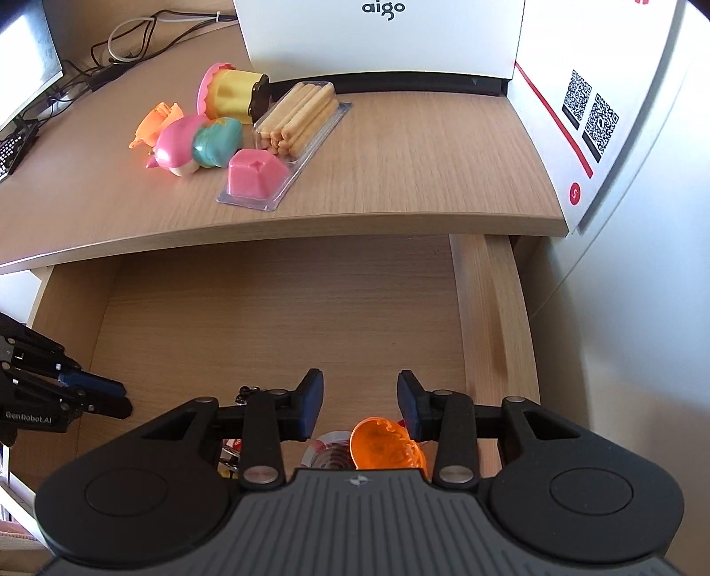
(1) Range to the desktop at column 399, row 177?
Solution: Approximately 202 mm.
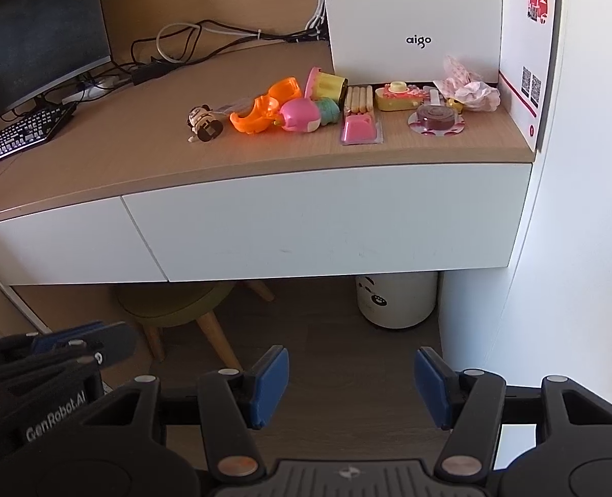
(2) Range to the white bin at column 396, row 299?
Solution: Approximately 826 mm.
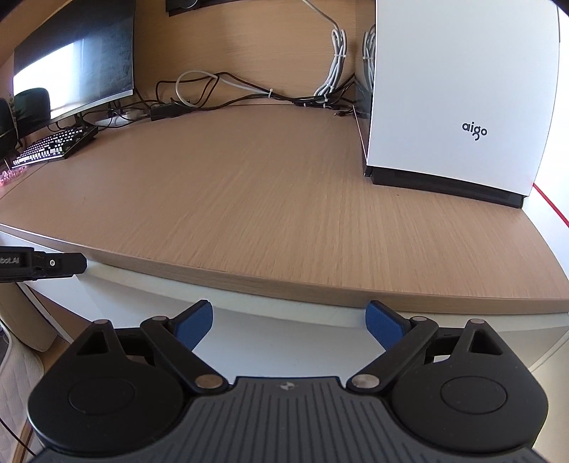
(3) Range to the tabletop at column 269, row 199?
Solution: Approximately 212 mm.
